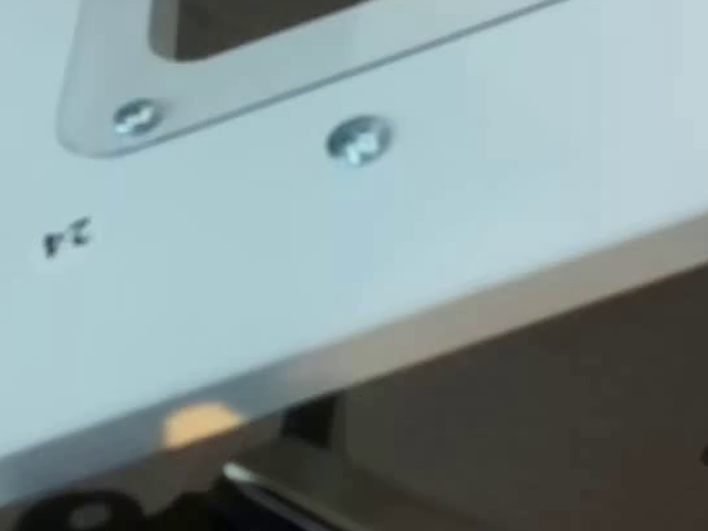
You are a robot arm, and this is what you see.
What's the depth of the surface at (598, 518) in this frame, in feet? No need to be exact.
Answer: It's roughly 9 ft from the lens.
What's the distance from my viewpoint to the surface at (366, 438), in feet? No need to be exact.
Answer: It's roughly 7 ft from the lens.
How far apart are the surface at (699, 384) and the surface at (598, 518) in real space, point to point, in feet? No need to be exact.
Answer: Roughly 2 ft in a straight line.
Depth to the surface at (691, 456), please. Answer in feet. No need to be exact.
Answer: I'd estimate 8 ft.
Along the viewing direction, how far away is the surface at (687, 473), in feet? No need to be exact.
Answer: I'd say 8 ft.
Please verify whether the lens is less than 3 ft from the surface at (699, 384). True or false?
Answer: False.
